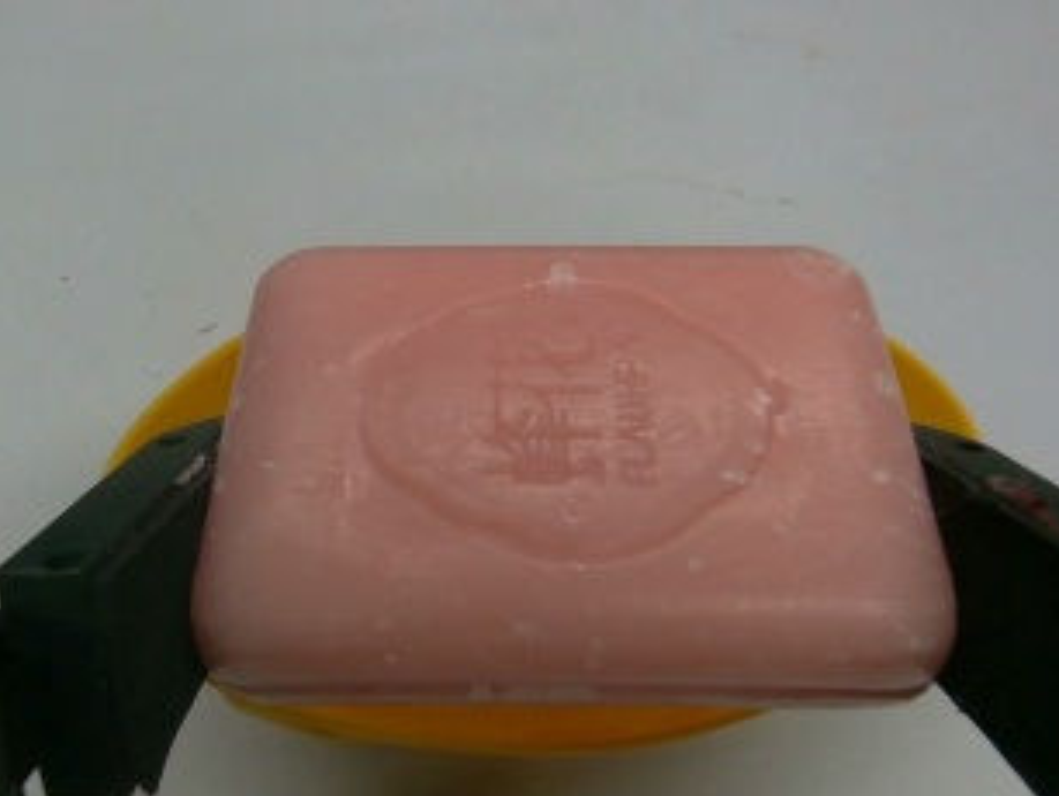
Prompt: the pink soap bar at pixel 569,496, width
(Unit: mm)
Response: 49 mm

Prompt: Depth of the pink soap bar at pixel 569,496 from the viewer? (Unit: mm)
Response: 73 mm

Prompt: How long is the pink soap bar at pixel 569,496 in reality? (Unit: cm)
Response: 7 cm

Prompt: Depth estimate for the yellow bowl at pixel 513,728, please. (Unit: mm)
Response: 94 mm

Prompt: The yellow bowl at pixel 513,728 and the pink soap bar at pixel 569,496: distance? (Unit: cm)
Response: 4 cm

